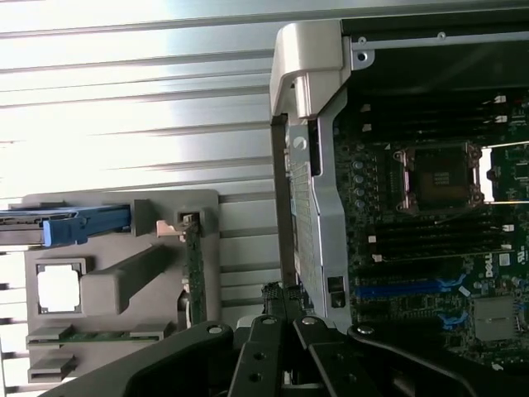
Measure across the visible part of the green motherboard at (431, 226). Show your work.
Real size: about 26.1 cm
Endpoints: (431, 94), (431, 334)
Size in the image = 334 - 94 = 240 px
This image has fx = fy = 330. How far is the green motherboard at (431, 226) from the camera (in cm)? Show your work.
Depth = focal length * real size / size in the image = 330 * 26.1 / 240 = 35.9 cm
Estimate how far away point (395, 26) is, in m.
0.199
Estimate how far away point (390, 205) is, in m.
0.350
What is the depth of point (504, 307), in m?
0.354
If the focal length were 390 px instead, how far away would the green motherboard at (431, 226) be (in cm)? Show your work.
Depth = focal length * real size / size in the image = 390 * 26.1 / 240 = 42.4 cm
